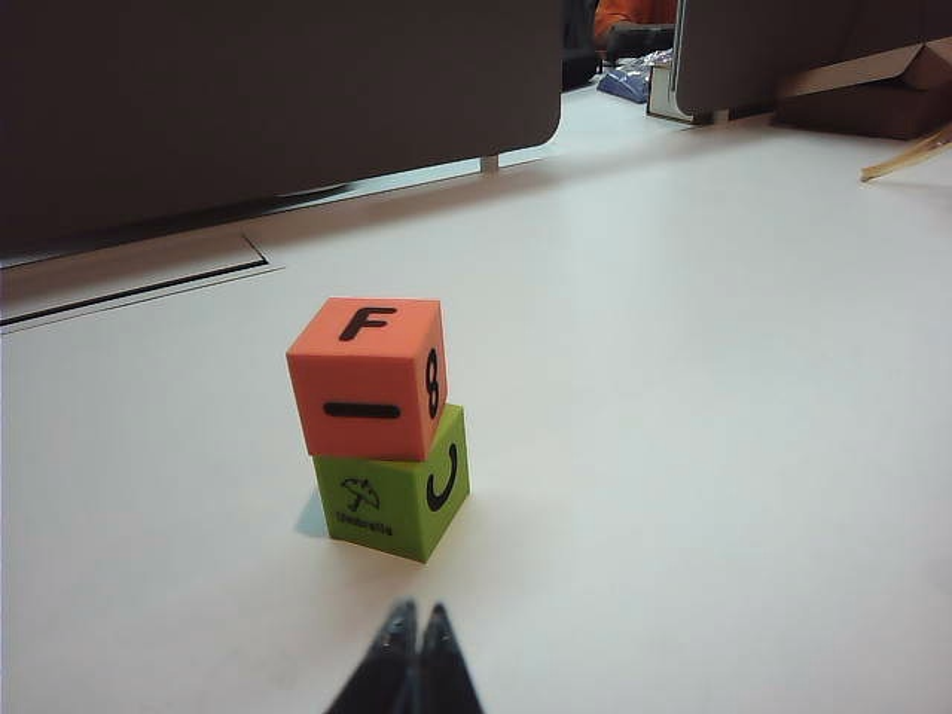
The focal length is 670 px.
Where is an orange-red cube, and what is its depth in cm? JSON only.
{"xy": [368, 365], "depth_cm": 25.9}
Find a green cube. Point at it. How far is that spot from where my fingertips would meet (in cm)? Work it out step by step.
Where the fingertips would meet: pixel (422, 629), depth ~ 9.5 cm
Green cube: pixel (394, 506), depth ~ 28.8 cm
Ahead = object depth - fingertip depth = 28.8 - 9.5 = 19.3 cm
Right of the fingertips ~ -3.1 cm
Down from the fingertips ~ 2.5 cm
Straight-line distance = sqrt(ahead**2 + right**2 + down**2) = sqrt(19.3**2 + (-3.1)**2 + 2.5**2) = 19.7 cm
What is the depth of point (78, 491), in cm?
35.3
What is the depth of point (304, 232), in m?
0.683
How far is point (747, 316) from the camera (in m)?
0.486
